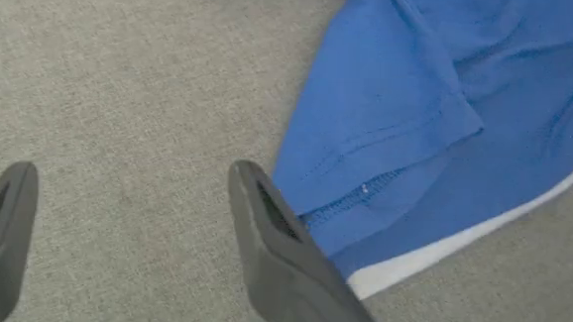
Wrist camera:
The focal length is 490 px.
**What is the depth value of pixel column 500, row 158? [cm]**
Pixel column 500, row 158 appears at a camera distance of 26.1cm.

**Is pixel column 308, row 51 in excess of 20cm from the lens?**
yes

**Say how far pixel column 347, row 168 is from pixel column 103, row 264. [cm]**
The segment joining pixel column 347, row 168 and pixel column 103, row 264 has a length of 11.1cm.

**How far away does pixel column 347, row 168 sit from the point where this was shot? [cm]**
Pixel column 347, row 168 is at a depth of 22.4cm.

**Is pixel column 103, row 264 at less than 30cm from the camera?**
yes

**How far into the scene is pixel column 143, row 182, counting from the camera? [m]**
Pixel column 143, row 182 is at a depth of 0.216m.

